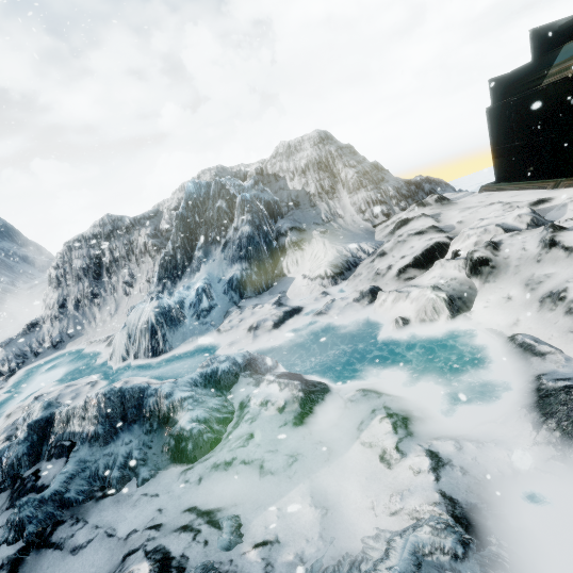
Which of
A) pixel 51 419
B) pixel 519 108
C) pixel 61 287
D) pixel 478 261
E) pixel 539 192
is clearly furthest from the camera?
pixel 61 287

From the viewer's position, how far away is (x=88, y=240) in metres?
19.0

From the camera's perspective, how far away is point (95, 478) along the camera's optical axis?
530 centimetres

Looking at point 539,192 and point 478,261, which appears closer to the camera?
point 478,261

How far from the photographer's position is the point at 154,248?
18.4 meters

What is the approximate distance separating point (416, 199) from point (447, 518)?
14648 mm

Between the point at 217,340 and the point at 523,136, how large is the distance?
1220 cm

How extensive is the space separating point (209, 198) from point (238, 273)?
562 centimetres

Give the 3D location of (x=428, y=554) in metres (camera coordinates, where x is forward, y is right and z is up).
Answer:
(2.90, 1.27, -2.40)

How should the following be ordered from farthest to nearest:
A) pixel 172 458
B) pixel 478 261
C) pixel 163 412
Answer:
pixel 478 261 → pixel 163 412 → pixel 172 458

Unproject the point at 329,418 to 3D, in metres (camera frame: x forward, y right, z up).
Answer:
(5.31, 0.69, -2.09)

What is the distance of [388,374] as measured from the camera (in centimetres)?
594

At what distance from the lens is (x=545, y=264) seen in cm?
614

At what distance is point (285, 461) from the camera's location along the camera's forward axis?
180 inches

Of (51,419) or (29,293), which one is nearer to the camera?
(51,419)

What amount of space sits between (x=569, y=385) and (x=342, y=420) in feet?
9.69

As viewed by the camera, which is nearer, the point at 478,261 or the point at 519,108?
the point at 478,261

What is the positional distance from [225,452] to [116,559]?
5.63 feet

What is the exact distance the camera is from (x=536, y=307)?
5.62 m

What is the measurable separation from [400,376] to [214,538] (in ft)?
12.2

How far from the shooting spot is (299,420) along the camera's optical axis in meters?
5.30

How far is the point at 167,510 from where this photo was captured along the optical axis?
447cm

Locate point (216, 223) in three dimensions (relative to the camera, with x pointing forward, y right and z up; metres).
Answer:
(16.09, -3.20, 2.92)
